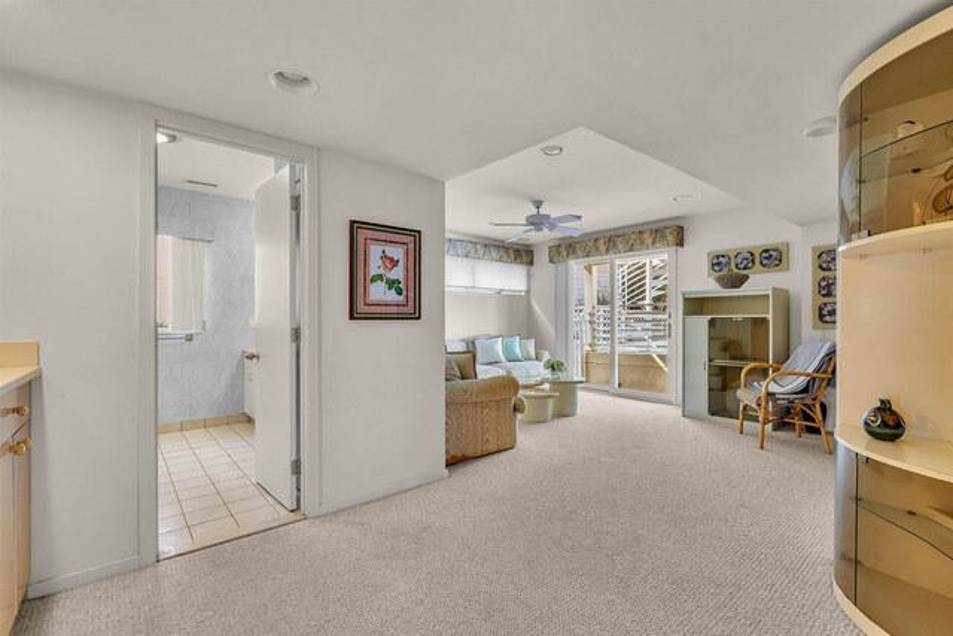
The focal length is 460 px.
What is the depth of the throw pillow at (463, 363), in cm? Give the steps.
Edges: (446, 357), (475, 357)
Actual size ~ 25.3 cm
Apparent size = 475 - 446 = 29 px
Distance = focal length * actual size / apparent size = 460 * 25.3 / 29 = 401.3 cm
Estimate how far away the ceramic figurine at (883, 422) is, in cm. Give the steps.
Edges: (870, 408), (899, 439)
Actual size ~ 15.5 cm
Apparent size = sqrt((899 - 870)**2 + (439 - 408)**2) = 42 px
Distance = focal length * actual size / apparent size = 460 * 15.5 / 42 = 169.8 cm
